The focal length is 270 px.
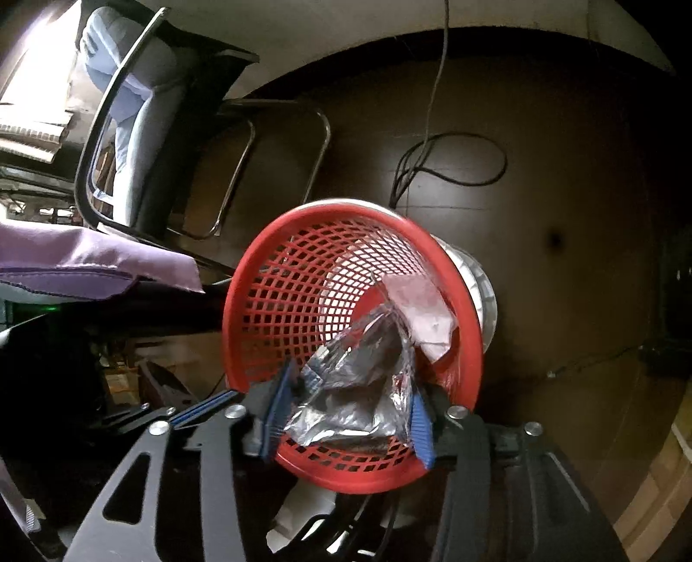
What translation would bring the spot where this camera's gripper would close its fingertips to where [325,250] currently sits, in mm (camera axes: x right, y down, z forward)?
(-21, -76, 106)

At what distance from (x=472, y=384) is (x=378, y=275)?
0.20 meters

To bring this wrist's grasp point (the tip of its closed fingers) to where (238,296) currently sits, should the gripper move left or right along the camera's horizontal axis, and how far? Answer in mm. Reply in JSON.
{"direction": "left", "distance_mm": 95}

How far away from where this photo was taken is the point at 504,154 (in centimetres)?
45.7

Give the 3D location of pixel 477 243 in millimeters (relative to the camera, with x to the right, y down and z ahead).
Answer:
(268, -105, 499)

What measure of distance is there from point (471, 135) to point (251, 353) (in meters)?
0.63

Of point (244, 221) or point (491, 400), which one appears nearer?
point (491, 400)

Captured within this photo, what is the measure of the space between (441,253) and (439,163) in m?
0.53

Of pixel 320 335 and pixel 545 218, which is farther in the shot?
pixel 545 218

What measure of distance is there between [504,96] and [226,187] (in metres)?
1.06

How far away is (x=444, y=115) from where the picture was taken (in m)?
0.53

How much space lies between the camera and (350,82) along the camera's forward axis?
2.212 feet

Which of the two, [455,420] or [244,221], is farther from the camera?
[244,221]

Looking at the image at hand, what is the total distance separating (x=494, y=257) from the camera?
1.572ft

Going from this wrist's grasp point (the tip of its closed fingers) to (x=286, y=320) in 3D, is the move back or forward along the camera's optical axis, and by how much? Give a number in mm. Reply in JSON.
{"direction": "forward", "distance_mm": 139}

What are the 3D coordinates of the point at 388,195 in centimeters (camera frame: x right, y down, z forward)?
(9.8, -23.7, 60.3)

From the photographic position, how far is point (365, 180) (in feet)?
2.09

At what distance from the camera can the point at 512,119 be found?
436 mm

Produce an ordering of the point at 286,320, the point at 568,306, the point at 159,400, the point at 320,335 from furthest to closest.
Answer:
the point at 159,400
the point at 568,306
the point at 320,335
the point at 286,320

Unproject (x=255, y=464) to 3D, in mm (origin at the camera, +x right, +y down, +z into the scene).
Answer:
(-28, 51, 65)

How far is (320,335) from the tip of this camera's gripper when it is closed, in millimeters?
172

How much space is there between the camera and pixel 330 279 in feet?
0.90

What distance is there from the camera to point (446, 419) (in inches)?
3.00

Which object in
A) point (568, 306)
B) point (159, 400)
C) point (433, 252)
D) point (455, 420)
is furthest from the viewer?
point (159, 400)

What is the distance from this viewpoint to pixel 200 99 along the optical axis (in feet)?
1.13

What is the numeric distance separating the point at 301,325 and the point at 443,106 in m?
0.64

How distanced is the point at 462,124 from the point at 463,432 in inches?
26.51
